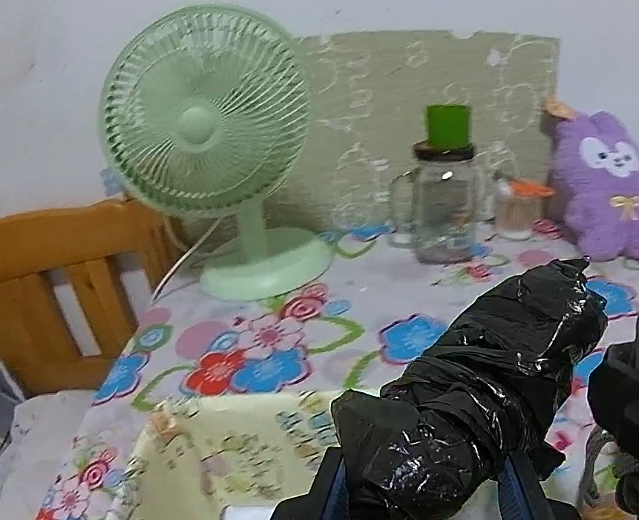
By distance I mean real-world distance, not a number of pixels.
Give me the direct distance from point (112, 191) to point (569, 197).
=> 67.3 centimetres
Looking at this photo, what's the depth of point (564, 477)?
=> 24.4 centimetres
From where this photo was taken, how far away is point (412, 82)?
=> 58.8 centimetres
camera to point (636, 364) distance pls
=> 9.3 centimetres
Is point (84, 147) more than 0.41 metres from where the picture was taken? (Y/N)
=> Y
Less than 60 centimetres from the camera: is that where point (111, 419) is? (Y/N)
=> Y
